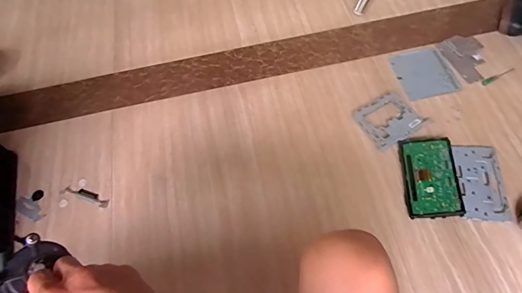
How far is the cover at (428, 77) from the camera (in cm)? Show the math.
Edges: (388, 59), (459, 89)
Physical size ~ 22.6 cm
Size in the image = sqrt((459 - 388)**2 + (89 - 59)**2) = 77 px
Focal length ~ 370 px
Depth = focal length * physical size / size in the image = 370 * 22.6 / 77 = 108.6 cm
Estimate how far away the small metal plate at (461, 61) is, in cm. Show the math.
Edges: (446, 39), (483, 79)
Physical size ~ 16.2 cm
Size in the image = sqrt((483 - 446)**2 + (79 - 39)**2) = 54 px
Depth = focal length * physical size / size in the image = 370 * 16.2 / 54 = 111.0 cm
